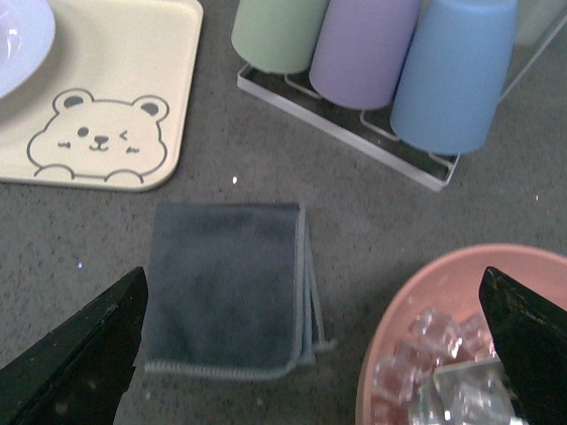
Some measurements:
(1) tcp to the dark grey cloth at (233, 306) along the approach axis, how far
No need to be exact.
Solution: Roughly 13 centimeters ahead of the tips.
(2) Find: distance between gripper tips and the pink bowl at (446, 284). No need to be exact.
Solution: approx 19 centimeters
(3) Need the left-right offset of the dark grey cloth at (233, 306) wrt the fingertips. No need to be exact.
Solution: Close to 4 centimeters to the left.
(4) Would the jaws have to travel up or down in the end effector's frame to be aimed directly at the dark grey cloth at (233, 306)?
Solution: Go down.
